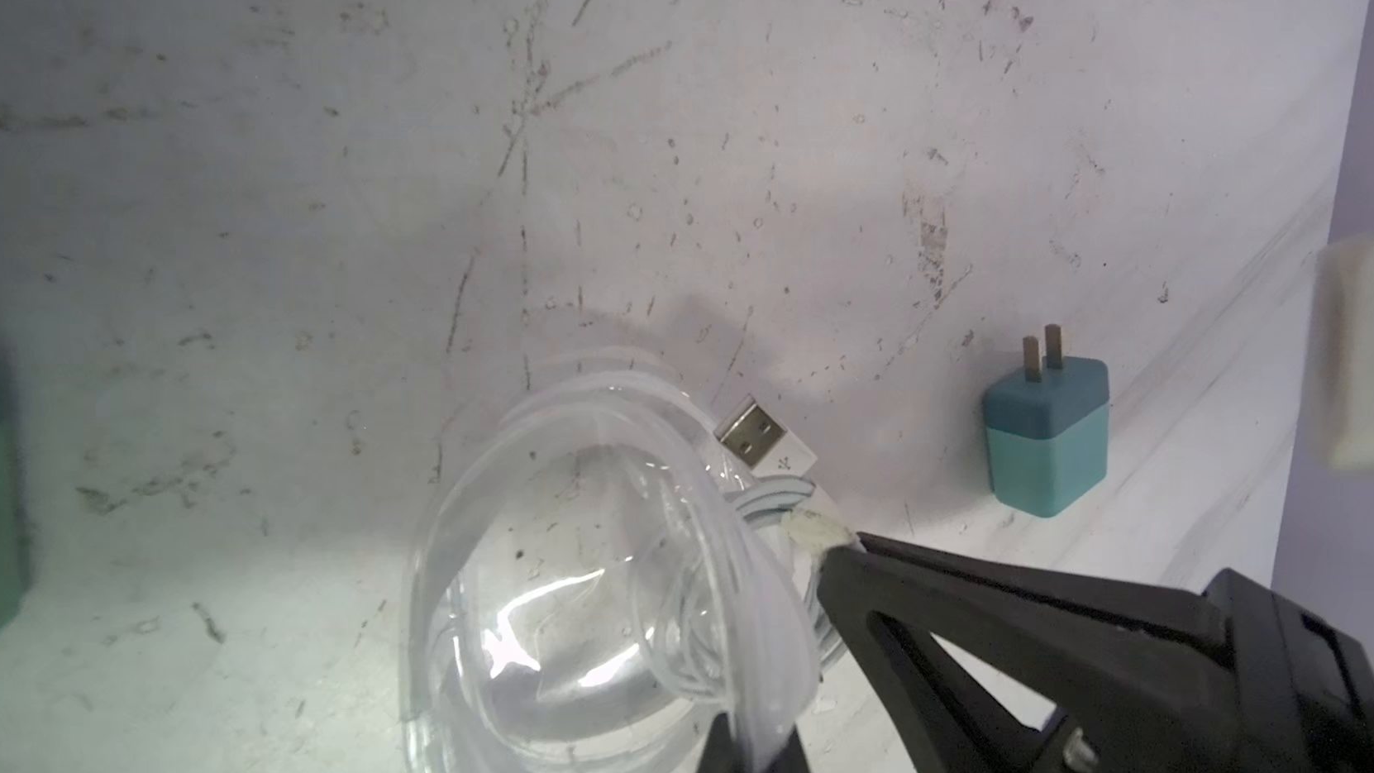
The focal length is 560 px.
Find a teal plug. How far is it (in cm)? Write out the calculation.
Position in the image: (1044, 410)
Opposite edges: (985, 421), (1107, 421)
Span in pixels = 1107 - 985 = 122 px
Actual span: about 4.3 cm
Depth = focal length * actual span / span in pixels = 560 * 4.3 / 122 = 19.7 cm
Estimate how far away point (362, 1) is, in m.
0.105
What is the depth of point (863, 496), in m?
0.191
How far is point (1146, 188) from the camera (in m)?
0.243
